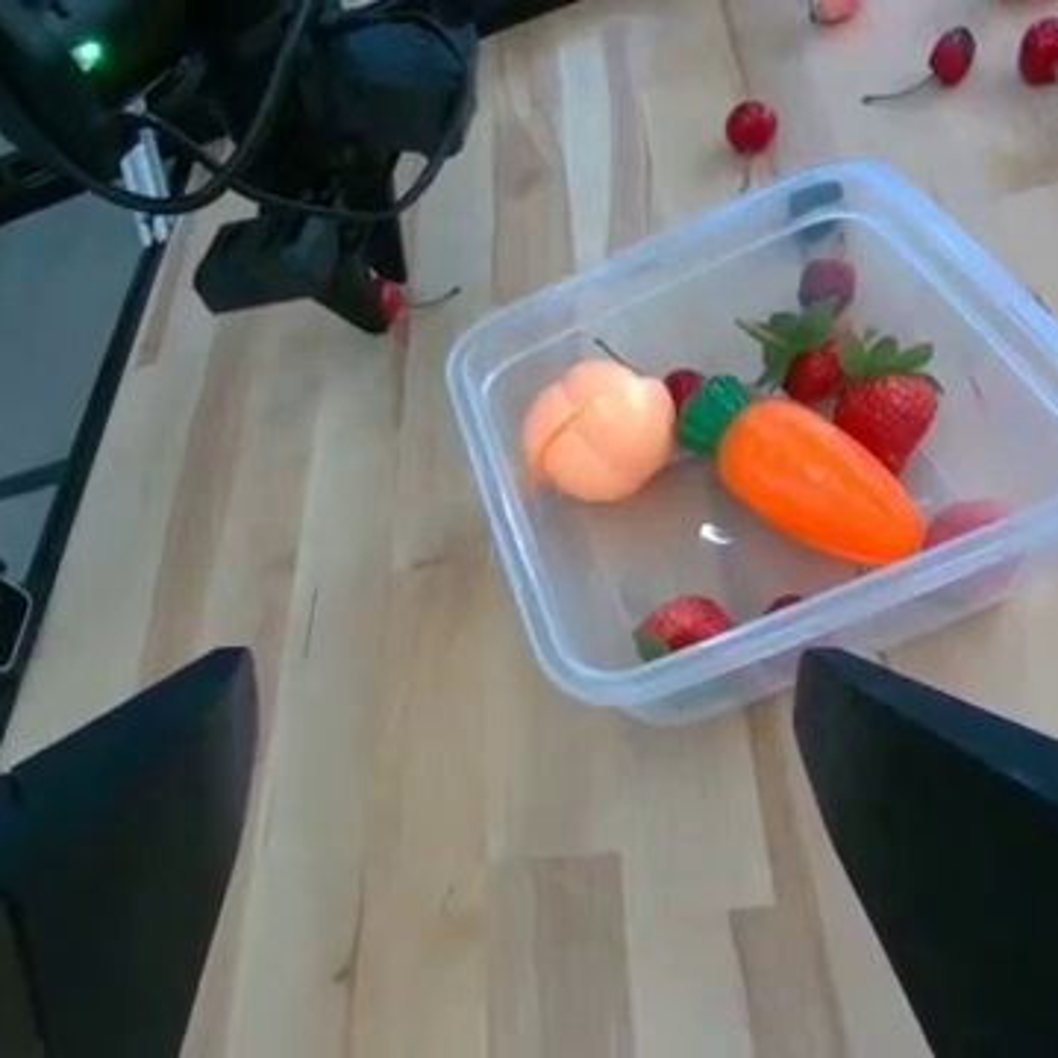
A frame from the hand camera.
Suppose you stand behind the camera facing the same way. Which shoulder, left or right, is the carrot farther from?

left

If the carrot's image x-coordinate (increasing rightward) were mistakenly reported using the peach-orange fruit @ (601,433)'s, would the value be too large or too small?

too small

